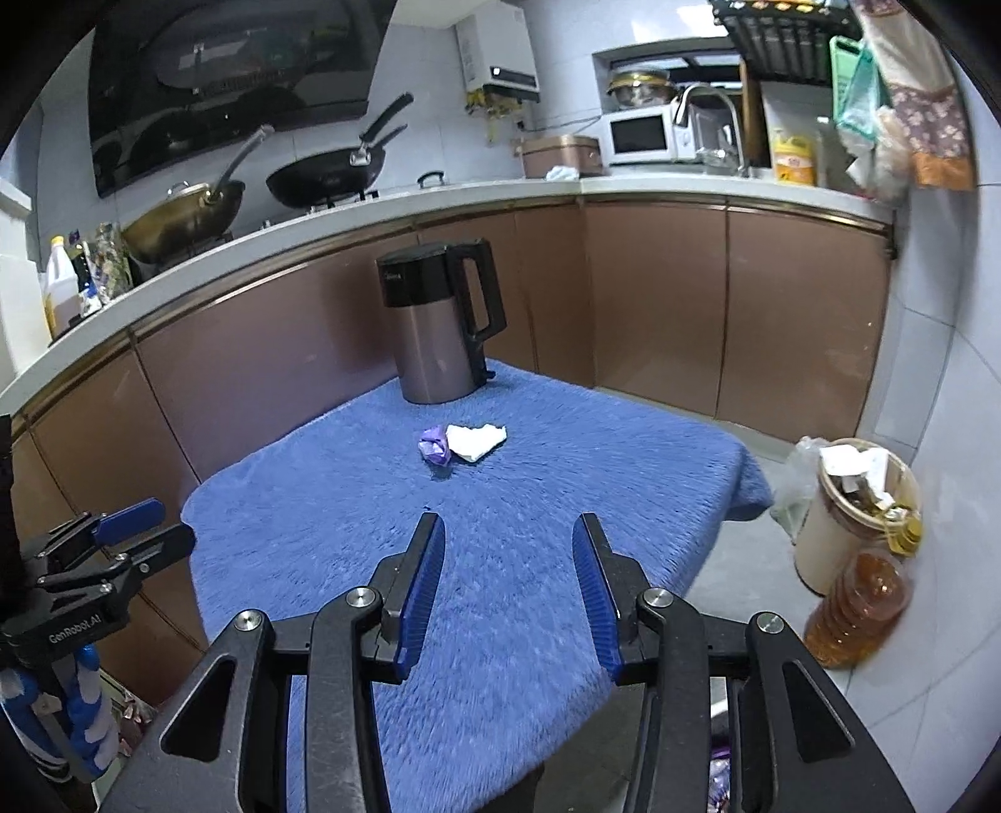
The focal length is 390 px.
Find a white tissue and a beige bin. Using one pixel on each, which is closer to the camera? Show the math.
White tissue: at (470, 444), depth ≈ 46.3 cm
Beige bin: at (825, 560), depth ≈ 55.2 cm
Comparison: 46.3 < 55.2
Closer: white tissue
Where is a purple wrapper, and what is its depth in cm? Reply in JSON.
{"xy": [432, 444], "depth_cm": 44.9}
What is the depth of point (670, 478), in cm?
38.0
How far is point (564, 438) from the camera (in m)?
0.473
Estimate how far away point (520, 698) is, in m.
0.214
